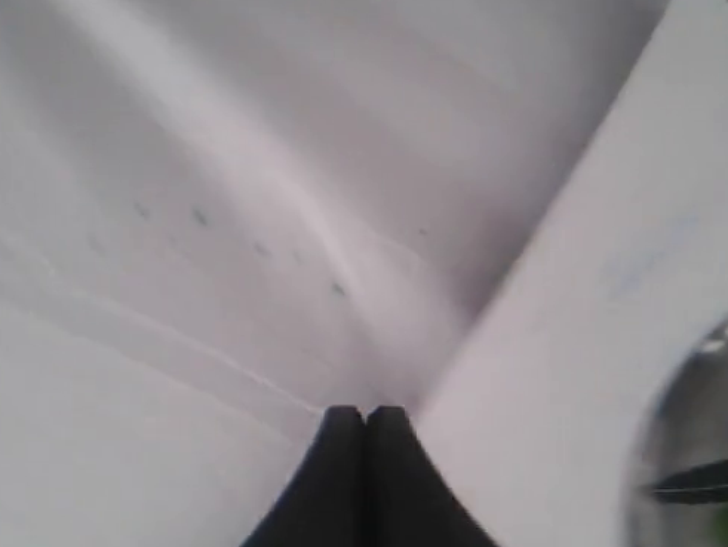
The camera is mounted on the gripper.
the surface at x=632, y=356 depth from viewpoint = 0.583 m
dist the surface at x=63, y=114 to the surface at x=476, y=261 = 0.457 m
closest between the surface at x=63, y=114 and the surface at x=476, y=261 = The surface at x=63, y=114
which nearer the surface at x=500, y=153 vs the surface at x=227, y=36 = The surface at x=227, y=36
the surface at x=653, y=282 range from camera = 0.620 m
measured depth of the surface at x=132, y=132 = 0.696 m
